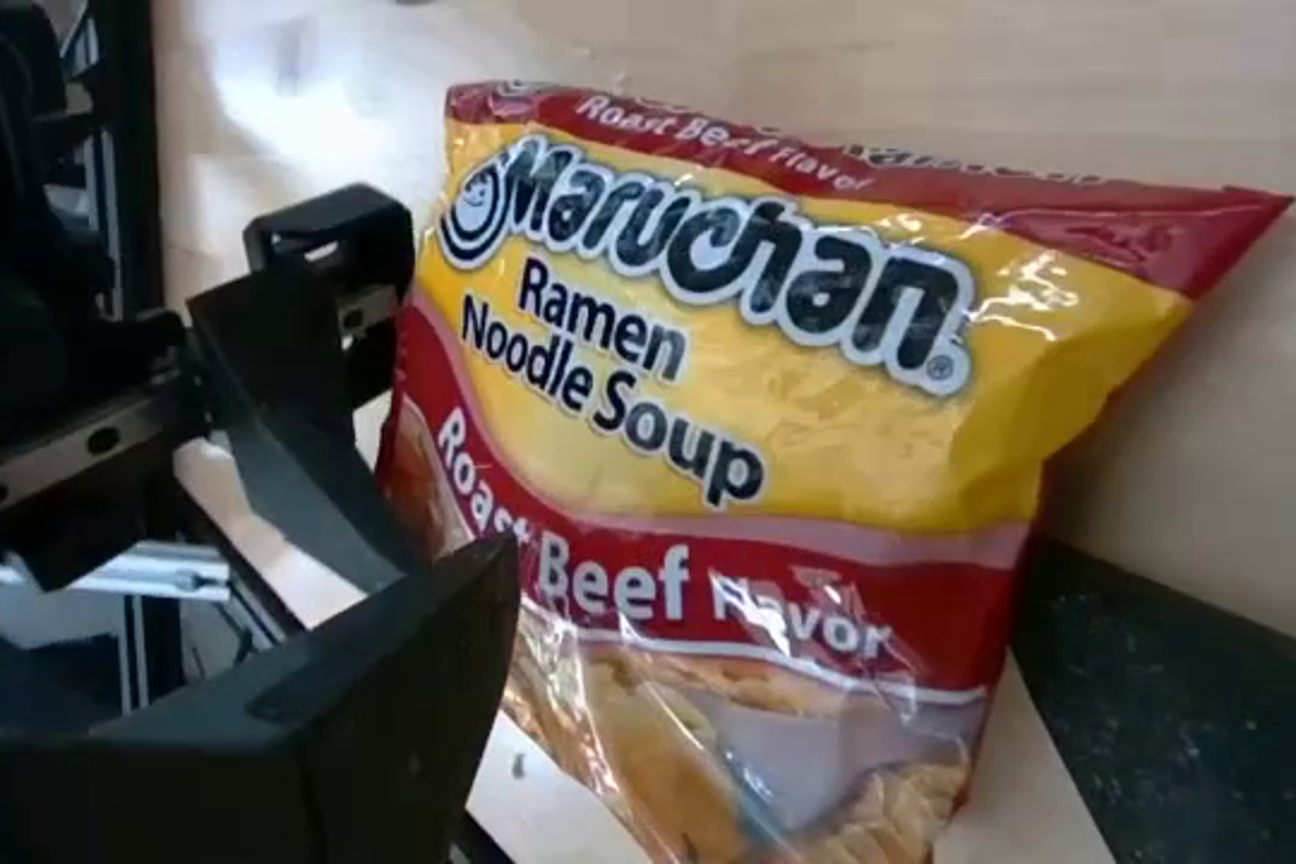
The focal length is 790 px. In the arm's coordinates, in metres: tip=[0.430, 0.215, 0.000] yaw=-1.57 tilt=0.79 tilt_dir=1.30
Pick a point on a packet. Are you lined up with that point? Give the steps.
Packet: at (728, 457)
Spot straight below the gripper: (782, 560)
Offset right in the image ≈ 0.003 m
Offset up in the image ≈ 0.017 m
Image right, in the arm's axes = (cos(yaw), sin(yaw)) = (cos(-1.57), sin(-1.57)) = (0.001, -1.000)
Image up, in the arm's axes = (-sin(yaw), cos(yaw)) = (1.000, 0.001)
Move = offset right × image right + offset up × image up = 0.003 × (0.001, -1.000) + 0.017 × (1.000, 0.001) = (0.017, -0.003) m
Goal = tip + move = (0.430, 0.215) + (0.017, -0.003) = (0.447, 0.212) m
Length of the move = √(0.017² + (-0.003)²) = 0.017 m
Lined up (within 0.02 m)? 0.017 < 0.02, so yes
